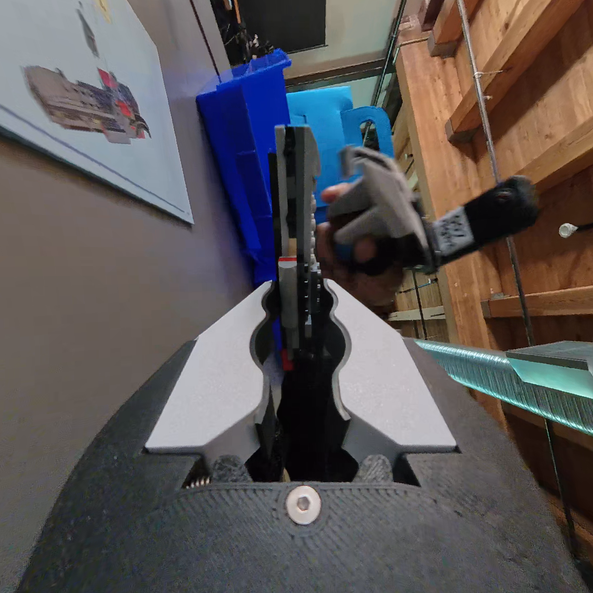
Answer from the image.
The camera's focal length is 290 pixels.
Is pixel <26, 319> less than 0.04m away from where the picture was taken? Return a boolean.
False

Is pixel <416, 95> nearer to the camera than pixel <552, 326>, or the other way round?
Pixel <552, 326>

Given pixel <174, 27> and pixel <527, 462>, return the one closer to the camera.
Pixel <174, 27>

